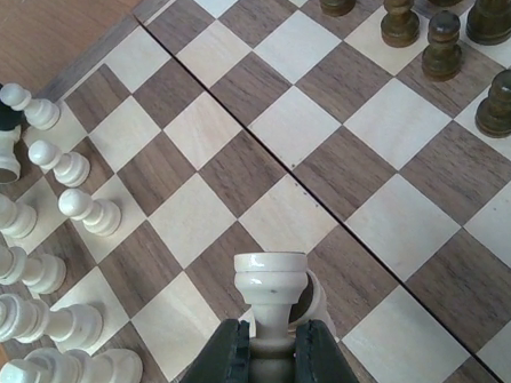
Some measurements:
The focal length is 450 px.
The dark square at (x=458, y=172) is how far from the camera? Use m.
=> The camera is 0.163 m from the dark square at (x=458, y=172).
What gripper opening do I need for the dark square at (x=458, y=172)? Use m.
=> Close to 0.029 m.
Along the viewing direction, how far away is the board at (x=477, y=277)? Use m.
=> About 0.148 m.
